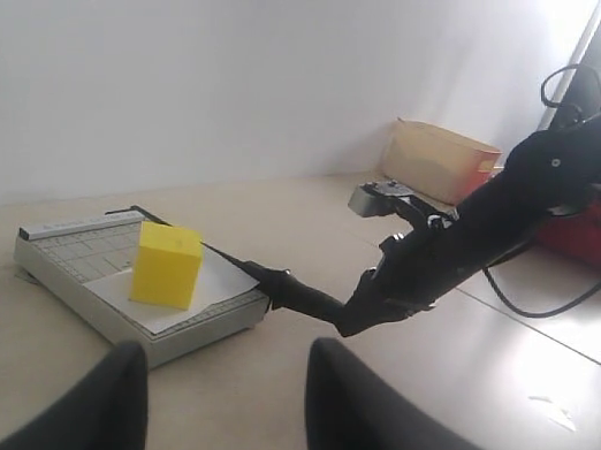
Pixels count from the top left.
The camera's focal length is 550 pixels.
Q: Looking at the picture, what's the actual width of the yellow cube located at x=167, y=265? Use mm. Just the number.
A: 60
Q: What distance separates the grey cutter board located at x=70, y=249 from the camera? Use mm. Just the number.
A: 598
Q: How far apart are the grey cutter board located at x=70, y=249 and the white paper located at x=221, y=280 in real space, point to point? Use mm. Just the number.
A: 167
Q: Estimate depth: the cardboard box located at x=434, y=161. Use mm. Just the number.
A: 1358
